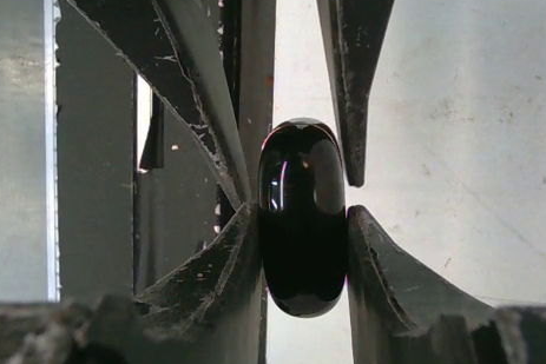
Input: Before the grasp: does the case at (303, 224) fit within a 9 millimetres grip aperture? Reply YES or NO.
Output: NO
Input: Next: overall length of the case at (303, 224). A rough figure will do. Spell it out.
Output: fifty-three millimetres
